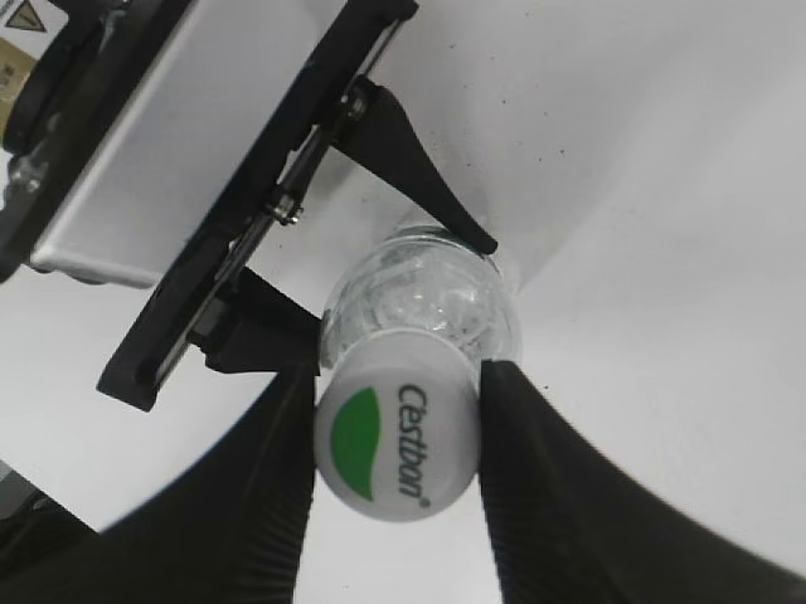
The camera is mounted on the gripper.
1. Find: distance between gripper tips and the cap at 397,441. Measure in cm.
1.2 centimetres.
